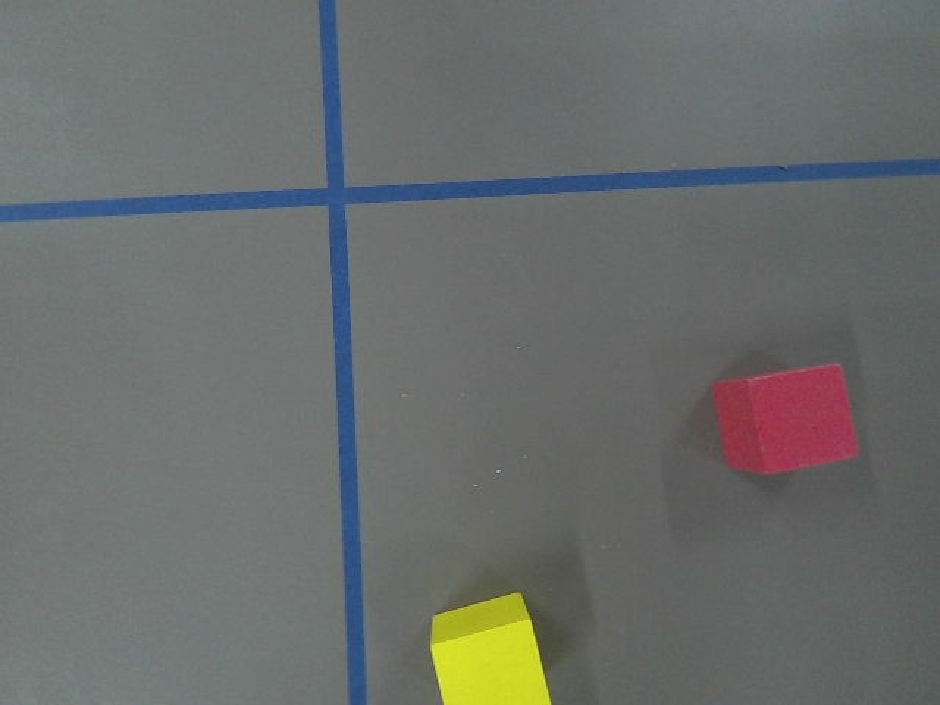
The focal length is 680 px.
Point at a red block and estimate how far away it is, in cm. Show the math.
Position in the image: (785, 422)
Edge pixels: (777, 373), (794, 469)
Apparent size = √((794 - 777)² + (469 - 373)²) = 97 px
Physical size ≈ 4.9 cm
Depth = focal length · physical size / apparent size = 680 · 4.9 / 97 = 34.4 cm
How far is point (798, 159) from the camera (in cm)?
41.1
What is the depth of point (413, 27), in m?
0.41
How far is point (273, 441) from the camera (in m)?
0.39
